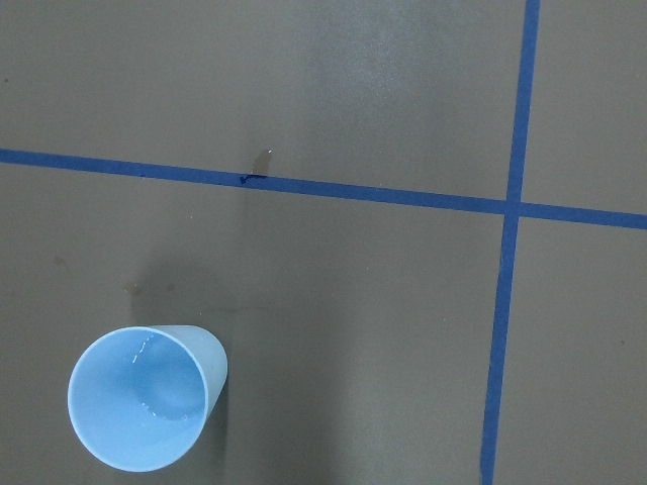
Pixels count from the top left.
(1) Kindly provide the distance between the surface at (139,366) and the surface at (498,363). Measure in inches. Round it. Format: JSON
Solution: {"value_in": 10}
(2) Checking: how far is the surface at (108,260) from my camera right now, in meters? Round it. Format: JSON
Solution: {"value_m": 0.34}
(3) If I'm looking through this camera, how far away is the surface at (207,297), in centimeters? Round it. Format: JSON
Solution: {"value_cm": 33}
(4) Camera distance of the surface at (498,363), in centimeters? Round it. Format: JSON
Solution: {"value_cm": 32}
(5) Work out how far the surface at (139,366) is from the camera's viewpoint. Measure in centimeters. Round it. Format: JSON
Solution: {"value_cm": 32}
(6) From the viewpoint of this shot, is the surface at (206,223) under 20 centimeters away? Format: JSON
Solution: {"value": false}
